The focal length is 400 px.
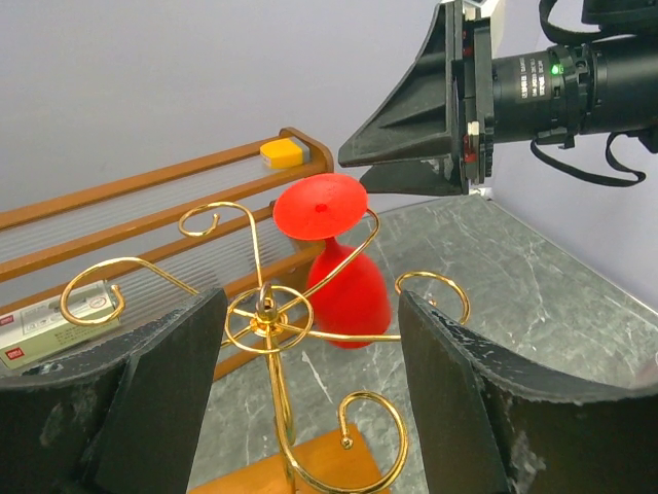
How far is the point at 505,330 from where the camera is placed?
2.200 ft

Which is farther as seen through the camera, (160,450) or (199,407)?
(199,407)

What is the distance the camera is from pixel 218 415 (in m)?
0.54

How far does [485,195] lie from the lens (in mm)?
1055

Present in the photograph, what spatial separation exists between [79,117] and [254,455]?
53.1 centimetres

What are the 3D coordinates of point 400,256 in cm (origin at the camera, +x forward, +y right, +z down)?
(82.3, 14.8, 1.4)

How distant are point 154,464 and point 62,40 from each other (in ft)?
2.04

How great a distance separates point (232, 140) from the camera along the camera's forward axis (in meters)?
0.70

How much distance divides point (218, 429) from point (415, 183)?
0.42 metres

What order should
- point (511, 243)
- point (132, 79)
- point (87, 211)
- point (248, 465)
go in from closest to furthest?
1. point (87, 211)
2. point (248, 465)
3. point (132, 79)
4. point (511, 243)

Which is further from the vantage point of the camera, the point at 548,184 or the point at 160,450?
the point at 548,184

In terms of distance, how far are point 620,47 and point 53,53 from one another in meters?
0.63

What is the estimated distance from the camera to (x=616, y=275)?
0.81 meters

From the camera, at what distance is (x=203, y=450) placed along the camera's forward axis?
50.4cm

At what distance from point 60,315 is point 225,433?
9.77 inches

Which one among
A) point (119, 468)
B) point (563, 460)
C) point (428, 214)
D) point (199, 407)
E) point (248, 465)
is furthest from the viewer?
point (428, 214)

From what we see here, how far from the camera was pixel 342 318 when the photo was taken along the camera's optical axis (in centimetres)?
35.7

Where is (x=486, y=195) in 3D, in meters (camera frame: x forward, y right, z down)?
(1.056, 0.418, -0.144)

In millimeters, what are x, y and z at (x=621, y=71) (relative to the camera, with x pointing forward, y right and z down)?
(231, 170, -103)

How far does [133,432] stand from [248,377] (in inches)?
21.08

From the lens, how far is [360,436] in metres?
0.50

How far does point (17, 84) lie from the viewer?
52.8cm
